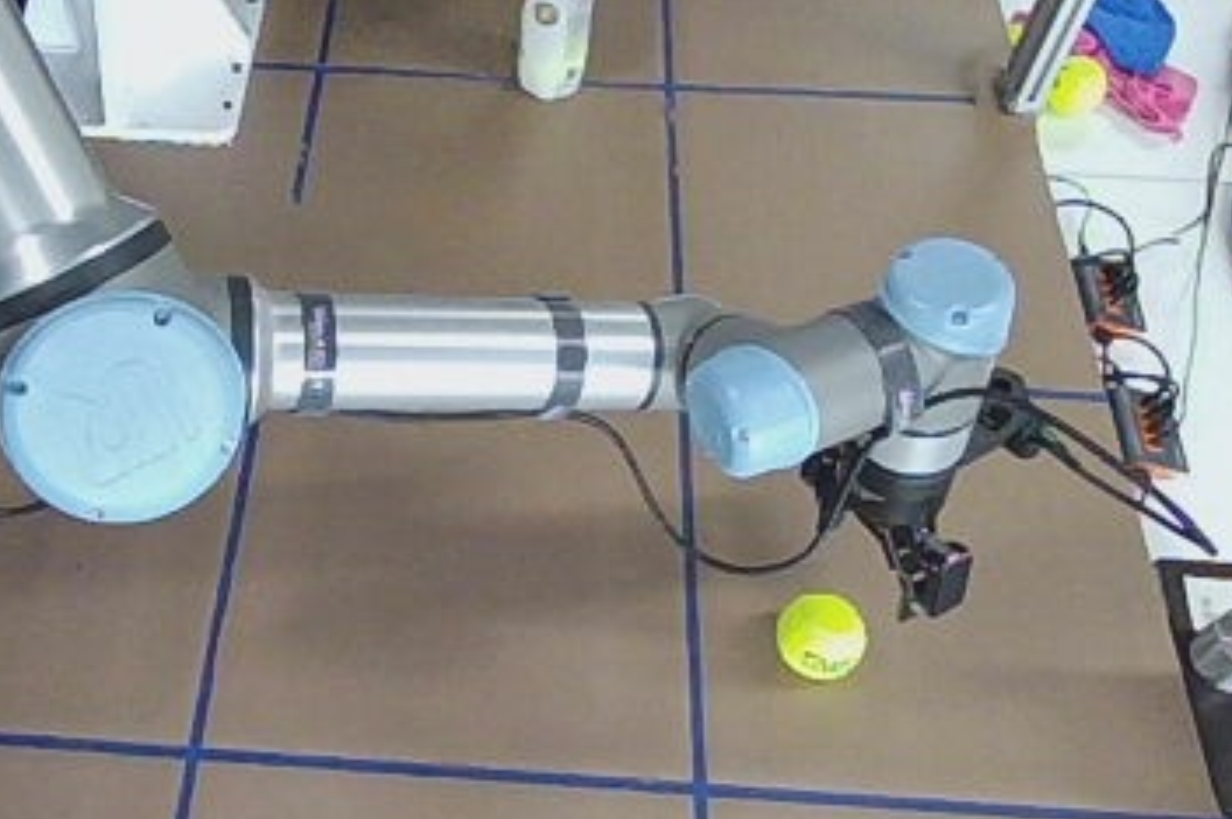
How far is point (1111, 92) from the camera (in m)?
1.570
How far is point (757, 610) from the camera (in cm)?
109.5
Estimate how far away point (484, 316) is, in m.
0.827
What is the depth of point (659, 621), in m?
1.088
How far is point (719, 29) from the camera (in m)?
1.519
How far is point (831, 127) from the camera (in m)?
1.427
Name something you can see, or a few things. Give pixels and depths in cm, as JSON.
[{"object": "pink cloth", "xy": [1163, 99], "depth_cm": 157.9}, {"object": "spare tennis ball on desk", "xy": [1079, 89], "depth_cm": 154.8}, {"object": "blue cloth", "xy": [1128, 15], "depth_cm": 167.9}]
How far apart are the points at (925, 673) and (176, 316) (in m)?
0.742
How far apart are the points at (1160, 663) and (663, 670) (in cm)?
41.1
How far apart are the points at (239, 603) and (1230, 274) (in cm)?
114.5
